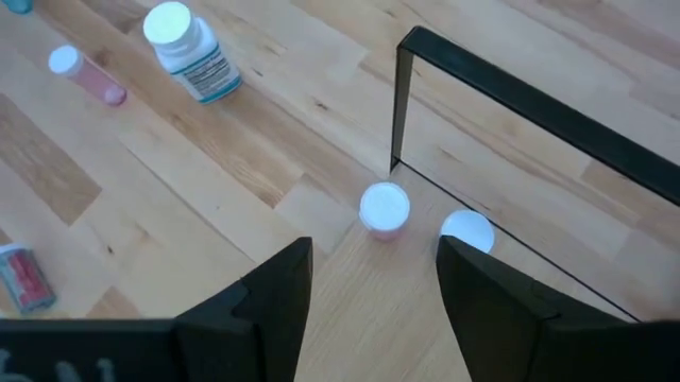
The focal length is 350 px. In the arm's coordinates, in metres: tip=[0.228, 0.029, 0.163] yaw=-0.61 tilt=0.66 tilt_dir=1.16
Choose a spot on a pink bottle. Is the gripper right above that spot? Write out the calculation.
Pink bottle: at (384, 207)
Where the gripper would land: (389, 274)
Offset right in the picture ~ 0.000 m
Offset up in the picture ~ 0.031 m
Picture right, in the arm's axes = (cos(yaw), sin(yaw)) = (cos(-0.61), sin(-0.61)) = (0.820, -0.573)
Picture up, in the arm's axes = (-sin(yaw), cos(yaw)) = (0.573, 0.820)
Move = offset right * picture right + offset up * picture up = 0.000 * (0.820, -0.573) + 0.031 * (0.573, 0.820) = (0.018, 0.025) m
Goal = tip + move = (0.228, 0.029) + (0.018, 0.025) = (0.246, 0.054) m
Length of the move = sqrt(0.018**2 + 0.025**2) = 0.031 m
Lined up (within 0.02 m)? 0.031 >= 0.02, so no
